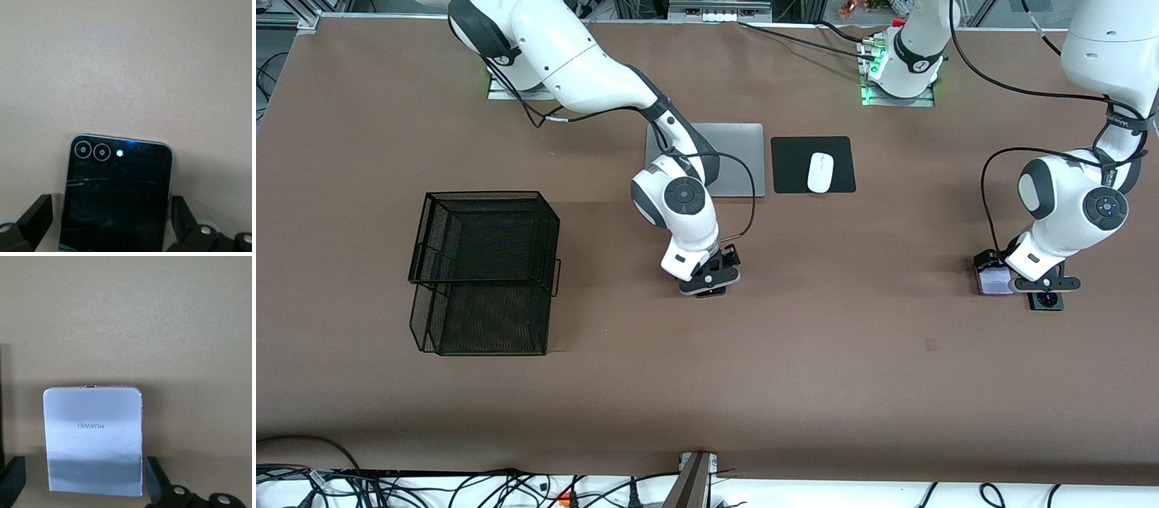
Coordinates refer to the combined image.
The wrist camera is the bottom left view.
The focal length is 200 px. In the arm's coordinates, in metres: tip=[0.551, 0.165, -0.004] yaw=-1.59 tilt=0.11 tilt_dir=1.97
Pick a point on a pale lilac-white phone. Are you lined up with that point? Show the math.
Pale lilac-white phone: pixel (92, 440)
Spot straight below the gripper: (85, 461)
Gap right in the picture ≈ 0.008 m
Gap up in the picture ≈ 0.022 m
Picture right, in the arm's axes = (cos(yaw), sin(yaw)) = (cos(-1.59), sin(-1.59)) = (-0.019, -1.000)
Picture up, in the arm's axes = (-sin(yaw), cos(yaw)) = (1.000, -0.019)
Move = gap right * picture right + gap up * picture up = 0.008 * (-0.019, -1.000) + 0.022 * (1.000, -0.019) = (0.022, -0.008) m
Goal = tip + move = (0.551, 0.165) + (0.022, -0.008) = (0.573, 0.157) m
Length of the move = sqrt(0.022^2 + (-0.008)^2) = 0.023 m
Lined up (within 0.02 m)? 0.023 >= 0.02, so no
